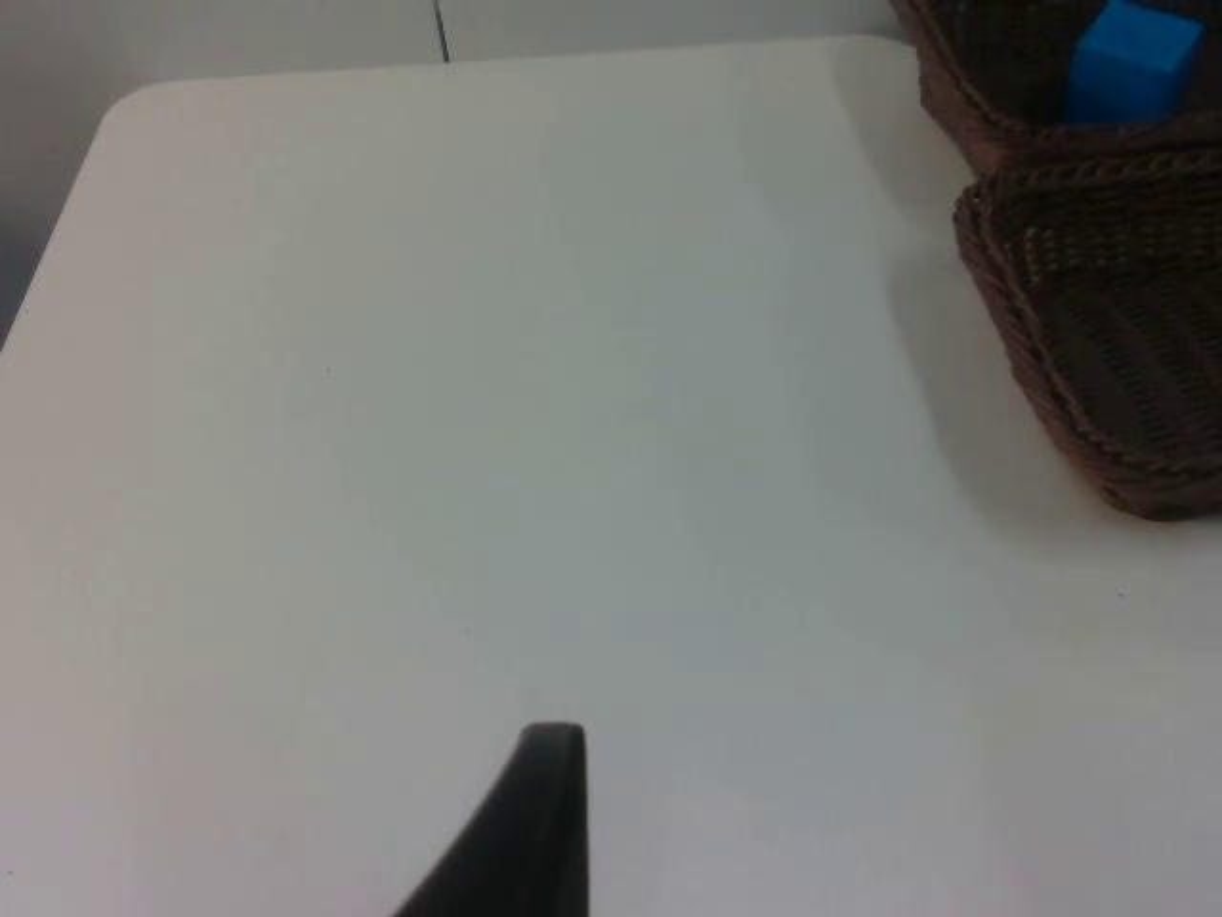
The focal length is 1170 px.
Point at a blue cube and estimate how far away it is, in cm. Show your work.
Position in the image: (1138, 56)
Edges: (1073, 54), (1182, 87)
Size in pixels = √((1182 − 1073)² + (87 − 54)²) = 114 px
Real size ≈ 5.6 cm
Depth = focal length × real size / size in pixels = 1170 × 5.6 / 114 = 57.5 cm
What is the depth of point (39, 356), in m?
0.593
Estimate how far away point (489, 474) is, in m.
0.527
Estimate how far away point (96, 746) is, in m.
0.448
